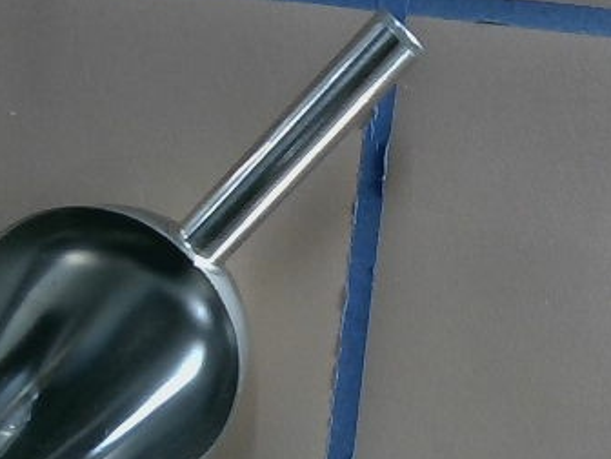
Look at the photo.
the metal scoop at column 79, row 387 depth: 29.4cm.
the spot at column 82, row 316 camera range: 28.9cm.
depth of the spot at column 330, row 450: 31.3cm.
